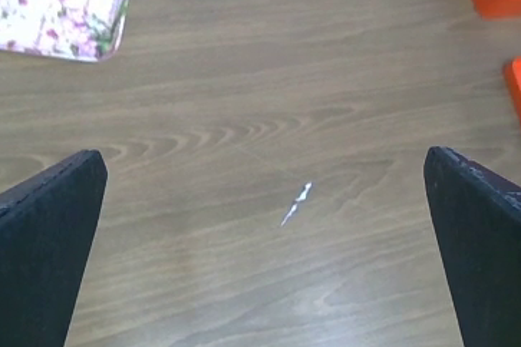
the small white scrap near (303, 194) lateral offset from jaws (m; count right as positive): +0.033
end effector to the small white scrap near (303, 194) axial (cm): 16.9
